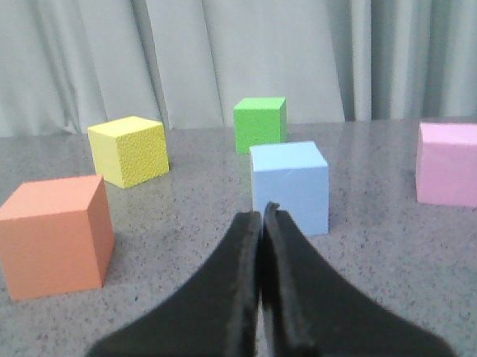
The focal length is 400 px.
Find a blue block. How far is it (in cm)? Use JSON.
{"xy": [288, 170], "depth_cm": 31.6}
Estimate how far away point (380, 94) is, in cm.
66.5
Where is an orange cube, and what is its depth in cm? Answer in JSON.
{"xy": [54, 225], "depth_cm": 26.8}
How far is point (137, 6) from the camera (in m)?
0.61
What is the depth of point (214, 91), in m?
0.64
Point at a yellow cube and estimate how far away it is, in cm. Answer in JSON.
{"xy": [129, 146], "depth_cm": 43.9}
